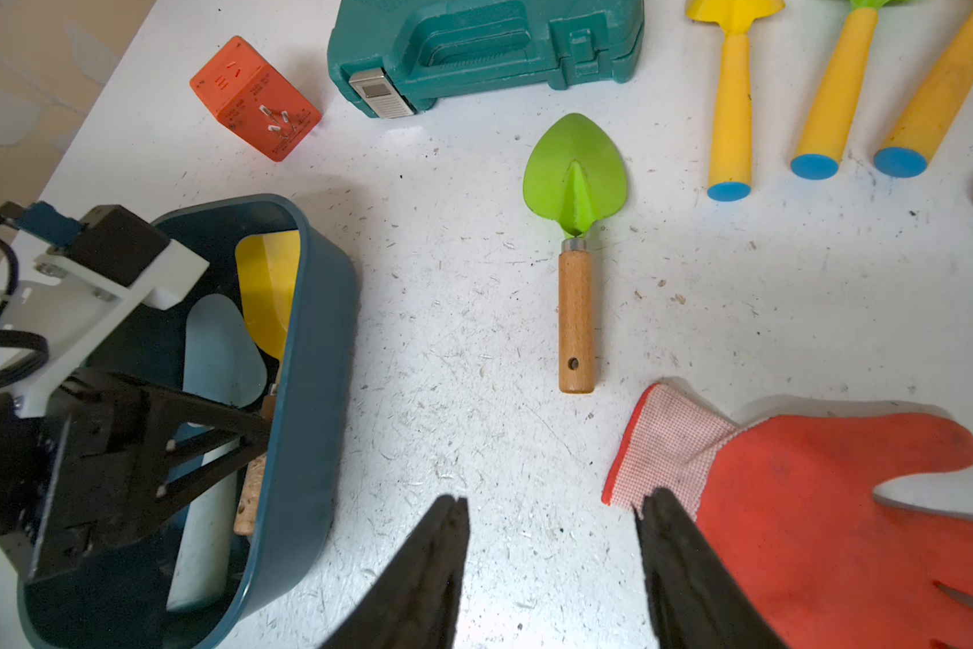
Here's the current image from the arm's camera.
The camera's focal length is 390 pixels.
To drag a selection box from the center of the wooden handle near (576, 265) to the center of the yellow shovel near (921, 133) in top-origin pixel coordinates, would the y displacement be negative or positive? negative
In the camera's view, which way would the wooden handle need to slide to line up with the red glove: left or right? right
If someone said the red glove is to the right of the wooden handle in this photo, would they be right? yes
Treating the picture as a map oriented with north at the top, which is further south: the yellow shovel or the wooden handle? the wooden handle
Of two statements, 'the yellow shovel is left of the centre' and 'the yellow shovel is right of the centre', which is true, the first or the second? the second
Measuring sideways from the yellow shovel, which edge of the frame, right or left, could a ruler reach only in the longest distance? left
